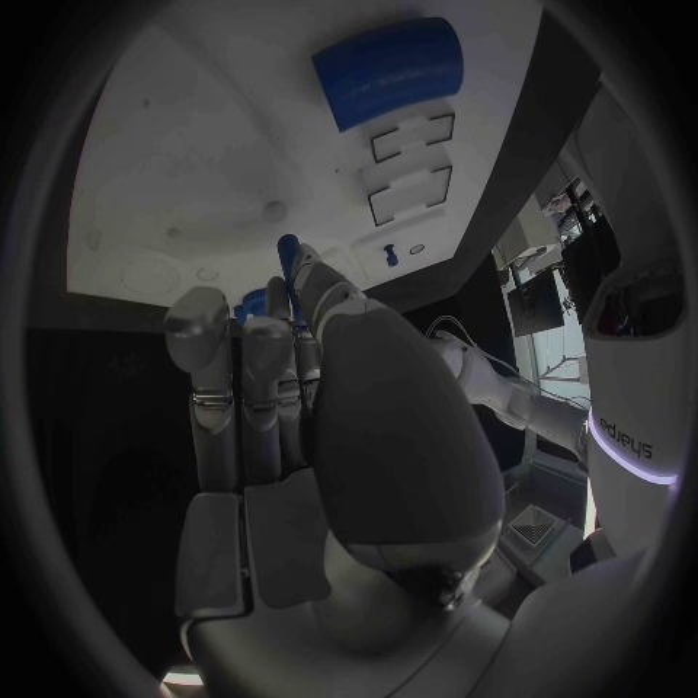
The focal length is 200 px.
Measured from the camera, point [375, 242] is 0.208 m away.
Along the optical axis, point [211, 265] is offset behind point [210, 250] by 0.021 m.
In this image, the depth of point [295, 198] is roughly 0.122 m.
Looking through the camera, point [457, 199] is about 0.165 m away.
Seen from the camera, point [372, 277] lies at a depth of 0.310 m.
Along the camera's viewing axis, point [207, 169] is 0.072 m out.
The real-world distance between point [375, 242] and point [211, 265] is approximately 0.176 m.
